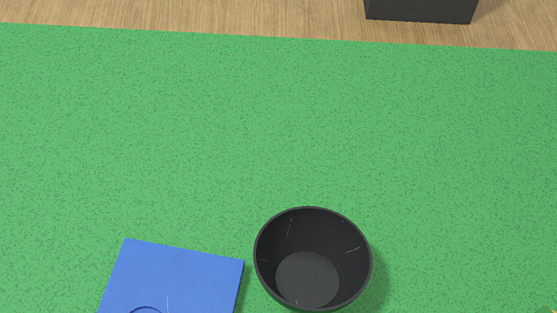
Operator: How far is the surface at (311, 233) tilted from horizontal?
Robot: about 60°
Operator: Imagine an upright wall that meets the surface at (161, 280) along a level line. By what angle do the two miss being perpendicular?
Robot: about 0°
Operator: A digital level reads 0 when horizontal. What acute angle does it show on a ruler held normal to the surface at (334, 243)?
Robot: about 31°
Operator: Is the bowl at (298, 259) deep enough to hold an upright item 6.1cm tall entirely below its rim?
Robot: no
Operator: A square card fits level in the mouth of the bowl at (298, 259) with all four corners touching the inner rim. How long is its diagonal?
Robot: about 8.2cm
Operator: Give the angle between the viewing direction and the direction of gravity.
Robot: about 39°
